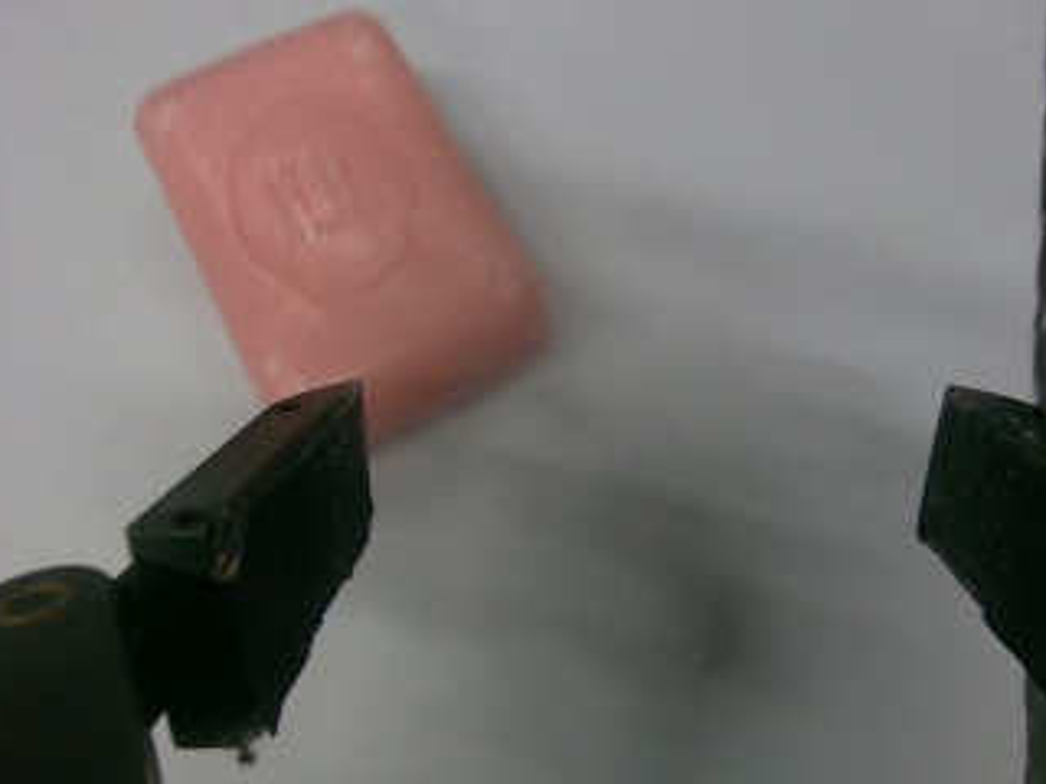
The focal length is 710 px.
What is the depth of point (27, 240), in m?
0.152
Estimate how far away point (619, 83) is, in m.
0.168
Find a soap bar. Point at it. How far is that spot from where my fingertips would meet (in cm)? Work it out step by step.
Where the fingertips would meet: at (630, 432), depth ≈ 11.2 cm
Soap bar: at (371, 279), depth ≈ 12.1 cm
Forward = object depth − fingertip depth = 12.1 − 11.2 = 0.9 cm
Right of the fingertips ≈ -4.3 cm
Down from the fingertips ≈ -2.6 cm
Total distance = √(forward² + right² + down²) = √(0.9² + (-4.3)² + (-2.6)²) = 5.1 cm
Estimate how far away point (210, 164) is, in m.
0.127
